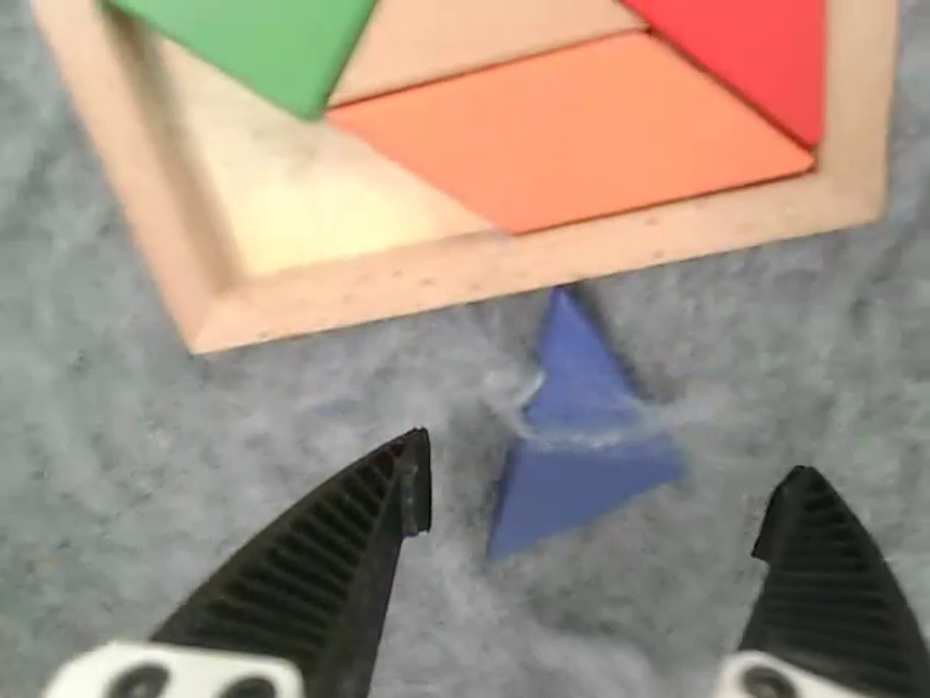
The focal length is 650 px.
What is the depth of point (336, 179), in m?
0.113
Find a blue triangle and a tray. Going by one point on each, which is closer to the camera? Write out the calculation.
Blue triangle: pixel (574, 438), depth ≈ 13.3 cm
Tray: pixel (509, 265), depth ≈ 11.2 cm
Comparison: 11.2 < 13.3
Closer to the camera: tray
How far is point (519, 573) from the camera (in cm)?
15.6
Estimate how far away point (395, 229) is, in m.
0.117
